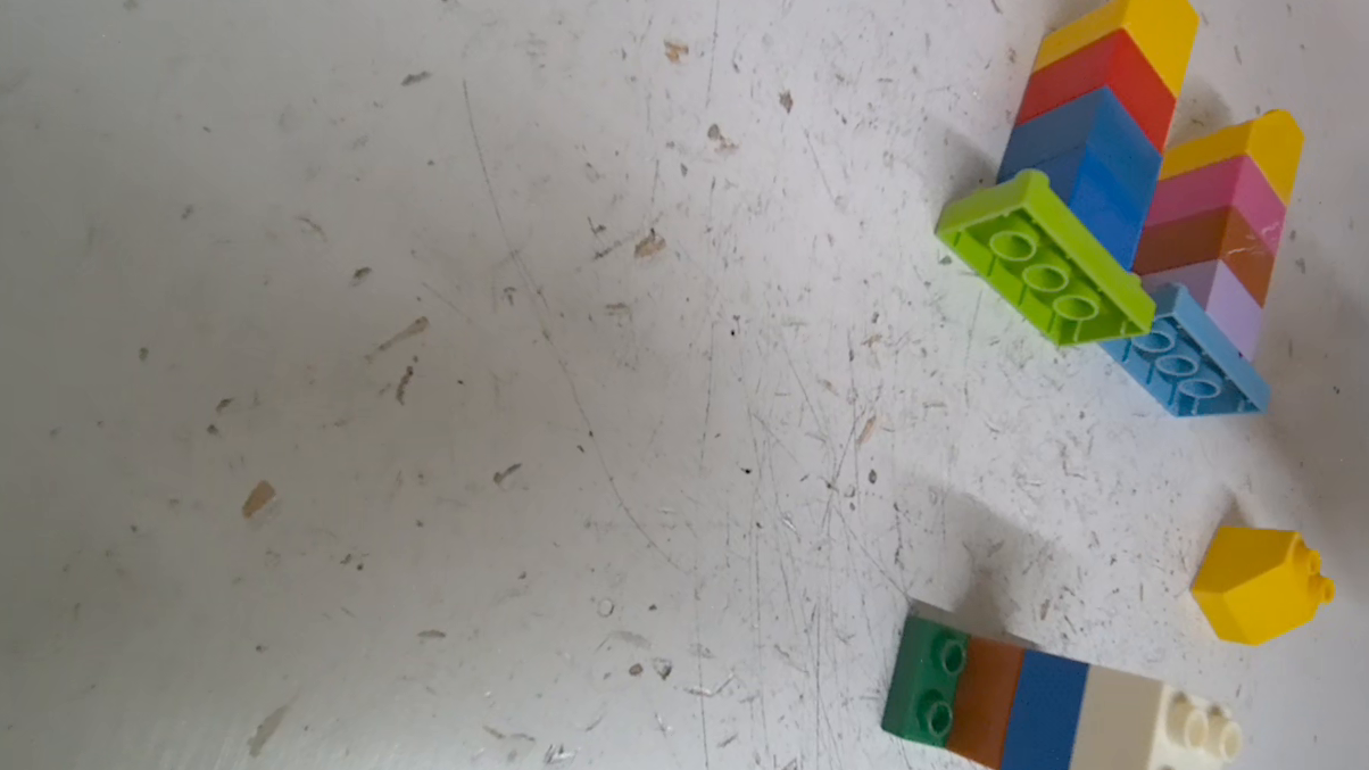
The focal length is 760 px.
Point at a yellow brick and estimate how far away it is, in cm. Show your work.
Position in the image: (1267, 140)
Edge pixels: (1193, 139), (1300, 159)
Size in the image = √((1300 - 1193)² + (159 - 139)²) = 109 px
Real size ≈ 3.6 cm
Depth = focal length · real size / size in the image = 760 · 3.6 / 109 = 25.1 cm
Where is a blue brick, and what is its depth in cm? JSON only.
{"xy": [1184, 358], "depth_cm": 25.7}
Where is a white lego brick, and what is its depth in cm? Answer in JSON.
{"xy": [1153, 737], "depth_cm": 16.9}
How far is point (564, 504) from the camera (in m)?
0.17
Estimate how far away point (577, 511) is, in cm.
16.7
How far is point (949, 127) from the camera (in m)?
0.22
